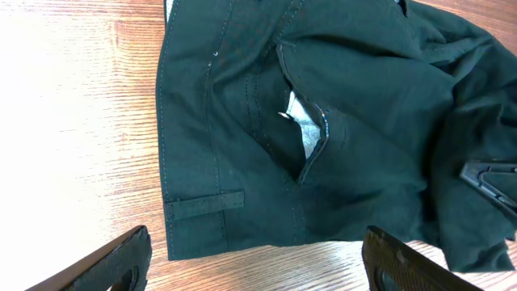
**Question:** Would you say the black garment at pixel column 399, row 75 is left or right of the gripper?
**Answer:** Right, as far as I can tell.

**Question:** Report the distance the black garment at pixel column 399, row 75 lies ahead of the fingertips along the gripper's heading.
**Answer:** 18.8 cm in the pointing direction.

